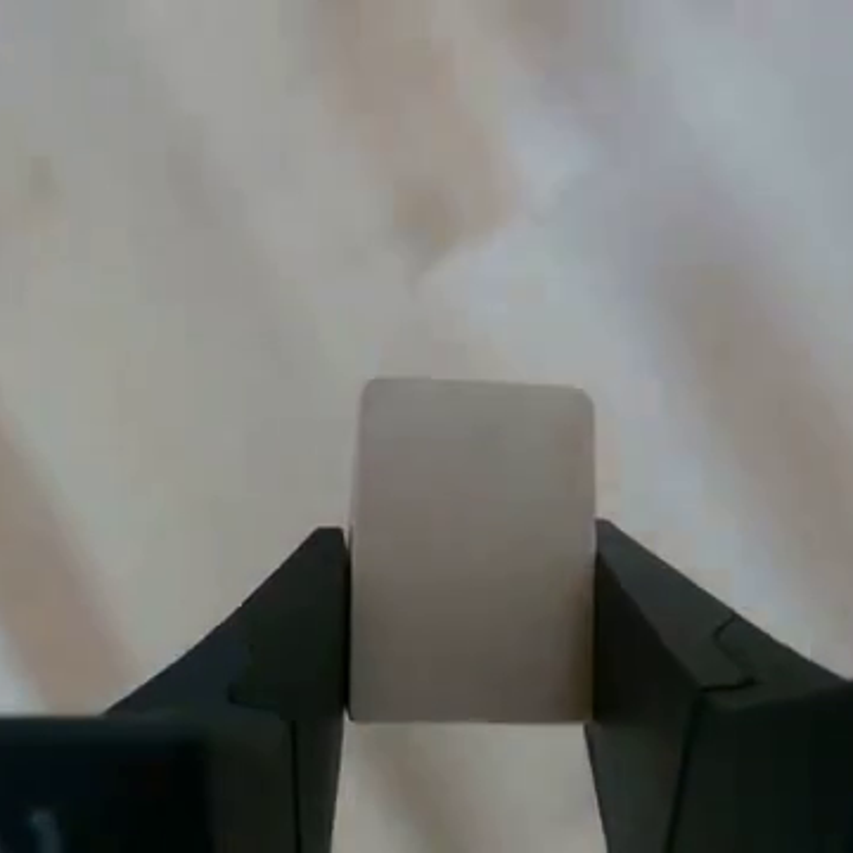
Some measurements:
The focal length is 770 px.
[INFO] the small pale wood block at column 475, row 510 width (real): 2.8cm.
